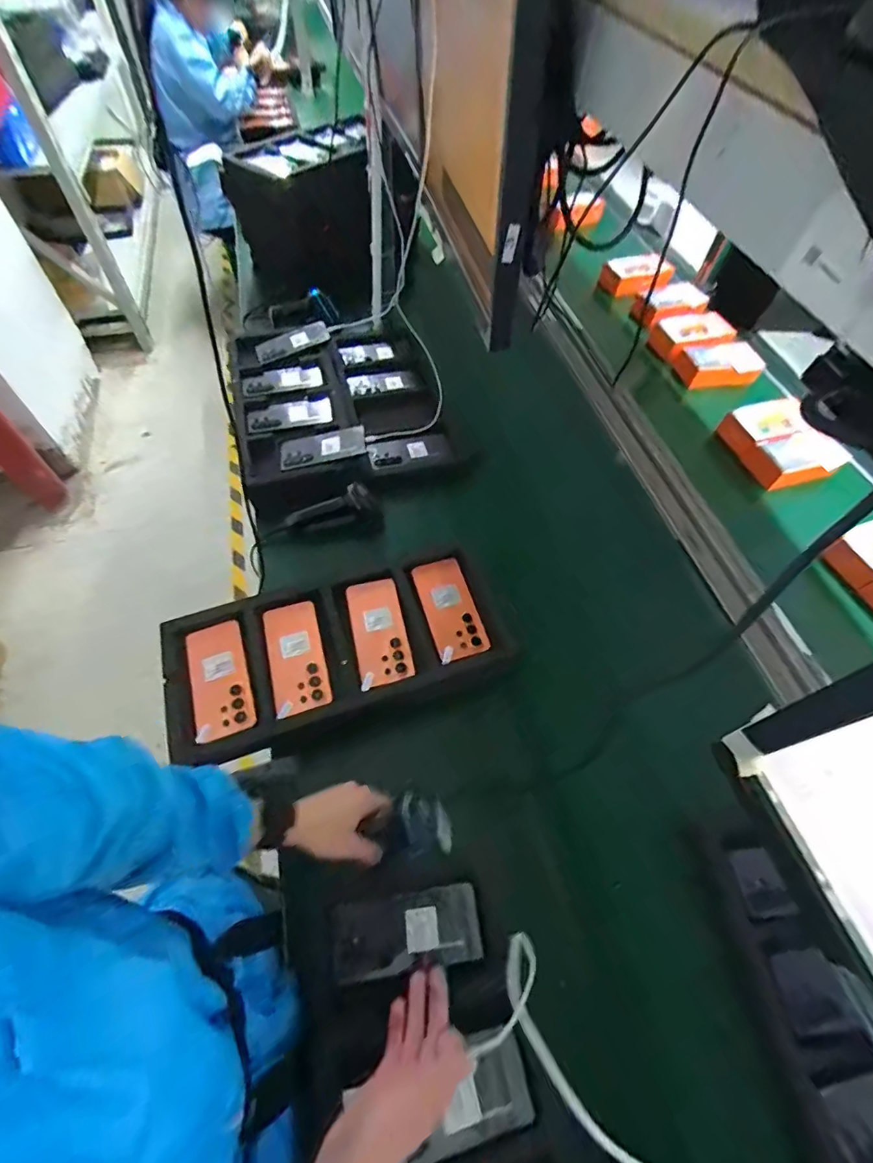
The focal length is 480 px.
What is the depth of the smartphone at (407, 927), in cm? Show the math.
Opposite edges: (331, 949), (480, 922)
Real size across the line of sight ~ 17.5 cm
Size in the image = sqrt((480 - 331)**2 + (949 - 922)**2) = 151 px
Depth = focal length * real size / size in the image = 480 * 17.5 / 151 = 55.6 cm
